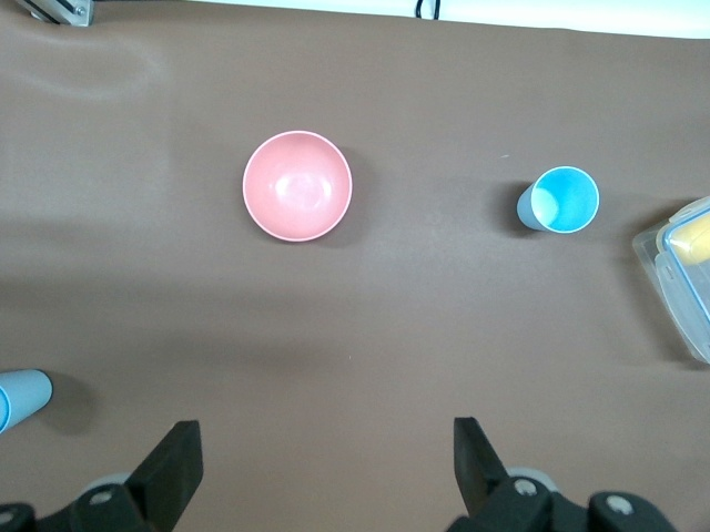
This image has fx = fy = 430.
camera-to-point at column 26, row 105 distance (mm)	586
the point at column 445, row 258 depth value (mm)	567
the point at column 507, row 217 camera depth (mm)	562
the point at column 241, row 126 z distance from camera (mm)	575
